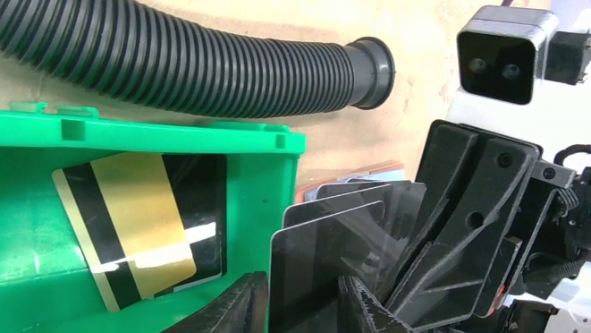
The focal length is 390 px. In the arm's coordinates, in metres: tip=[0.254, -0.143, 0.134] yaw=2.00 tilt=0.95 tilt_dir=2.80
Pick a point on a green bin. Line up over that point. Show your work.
Green bin: pixel (24, 308)
Spot straight below the gripper: (300, 281)
Error right in the picture ≈ -0.073 m
Error up in the picture ≈ -0.030 m
Picture right, in the arm's axes = (cos(yaw), sin(yaw)) = (cos(2.00), sin(2.00)) = (-0.416, 0.909)
Picture up, in the arm's axes = (-sin(yaw), cos(yaw)) = (-0.909, -0.416)
Move = error right · picture right + error up · picture up = -0.073 · (-0.416, 0.909) + (-0.030) · (-0.909, -0.416) = (0.058, -0.054) m
Goal = tip + move = (0.254, -0.143) + (0.058, -0.054) = (0.312, -0.197) m
Length of the move = √(0.058² + (-0.054)²) = 0.079 m
Lined up already (within 0.02 m)? 0.079 ≥ 0.02, so no
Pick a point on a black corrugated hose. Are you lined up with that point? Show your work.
Black corrugated hose: pixel (169, 64)
Spot straight below the gripper: (300, 281)
Error right in the picture ≈ -0.010 m
Error up in the picture ≈ 0.086 m
Picture right, in the arm's axes = (cos(yaw), sin(yaw)) = (cos(2.00), sin(2.00)) = (-0.416, 0.909)
Picture up, in the arm's axes = (-sin(yaw), cos(yaw)) = (-0.909, -0.416)
Move = error right · picture right + error up · picture up = -0.010 · (-0.416, 0.909) + 0.086 · (-0.909, -0.416) = (-0.074, -0.045) m
Goal = tip + move = (0.254, -0.143) + (-0.074, -0.045) = (0.180, -0.188) m
Length of the move = √((-0.074)² + (-0.045)²) = 0.087 m
Lined up (within 0.02 m)? 0.087 ≥ 0.02, so no
